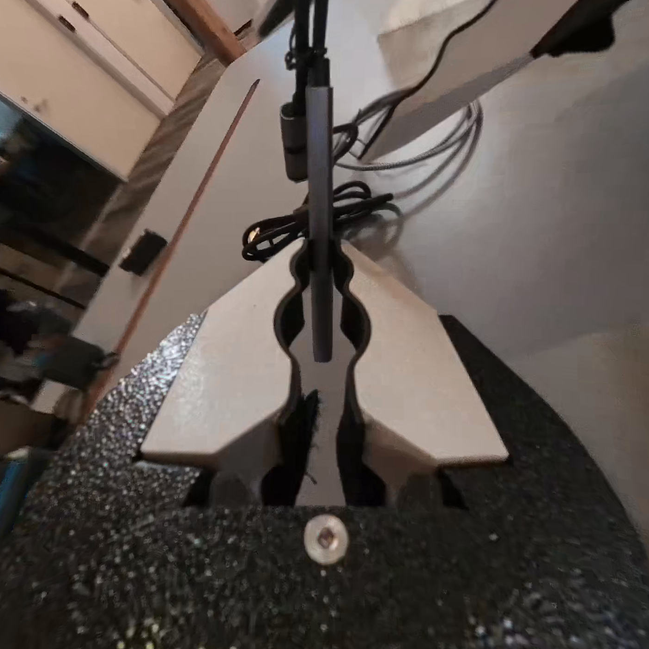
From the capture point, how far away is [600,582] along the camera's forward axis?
0.054 metres

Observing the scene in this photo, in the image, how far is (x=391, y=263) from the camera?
0.234m

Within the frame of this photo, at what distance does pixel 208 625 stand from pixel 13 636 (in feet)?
0.078

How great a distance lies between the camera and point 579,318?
16.0cm

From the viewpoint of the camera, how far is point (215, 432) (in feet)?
0.229

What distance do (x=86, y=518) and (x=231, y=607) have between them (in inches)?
1.06

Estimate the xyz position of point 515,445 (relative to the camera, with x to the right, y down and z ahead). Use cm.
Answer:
(3.4, 2.1, 6.9)

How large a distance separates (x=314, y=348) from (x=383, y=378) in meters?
0.080

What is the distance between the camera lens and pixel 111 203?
3.604 metres

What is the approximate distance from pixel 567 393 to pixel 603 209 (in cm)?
9.0

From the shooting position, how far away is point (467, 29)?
0.107m

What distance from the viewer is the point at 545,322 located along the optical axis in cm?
16.7

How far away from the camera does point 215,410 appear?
0.073 metres

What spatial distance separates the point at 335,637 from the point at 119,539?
3.2cm

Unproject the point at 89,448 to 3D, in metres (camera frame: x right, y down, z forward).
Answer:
(-0.040, 0.021, 0.067)

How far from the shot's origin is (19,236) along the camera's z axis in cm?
317.1

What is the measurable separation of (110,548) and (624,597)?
2.64 inches

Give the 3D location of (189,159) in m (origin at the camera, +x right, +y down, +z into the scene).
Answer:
(-0.216, -0.268, 0.565)
